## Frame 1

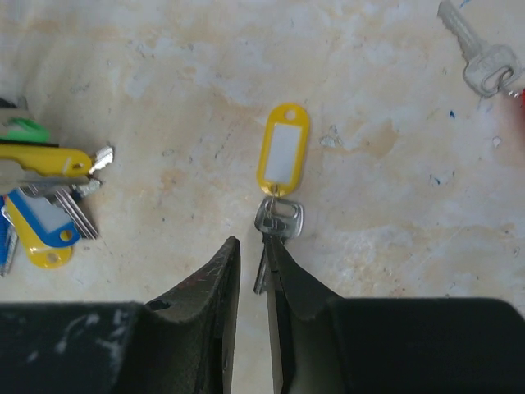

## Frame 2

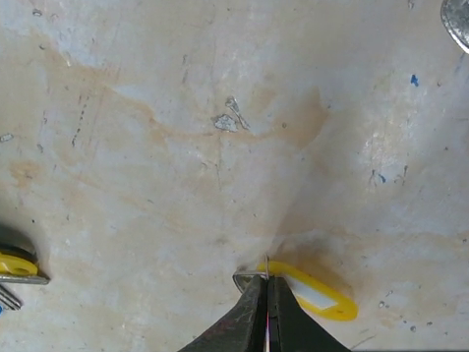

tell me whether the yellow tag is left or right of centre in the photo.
right

